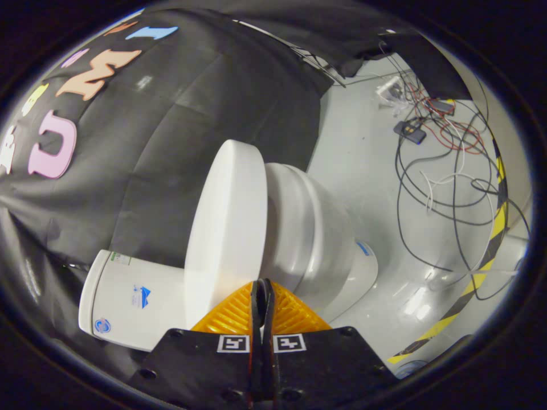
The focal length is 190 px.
- Looking at this photo, what's the depth of the pale glossy floor at <368, 171> (inches)?
- 23 inches
- What is the depth value of the tank at <134, 302> (inches)?
- 11 inches
- Looking at this photo, what's the depth of pixel <382, 92> (inches)?
- 19 inches
